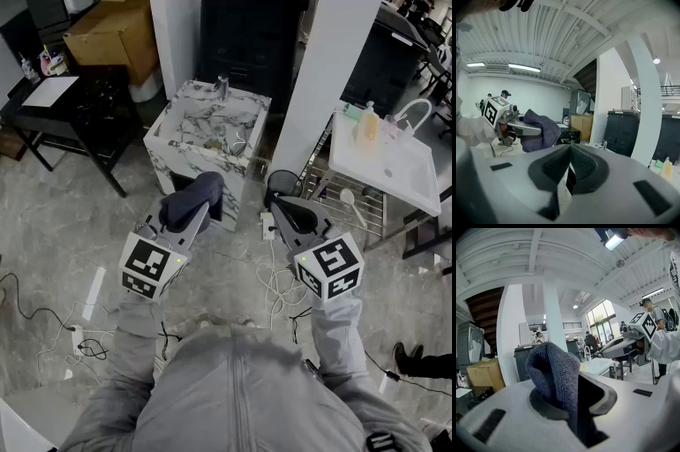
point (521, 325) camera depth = 1.84 meters
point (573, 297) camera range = 4.53 meters
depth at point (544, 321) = 5.94 meters
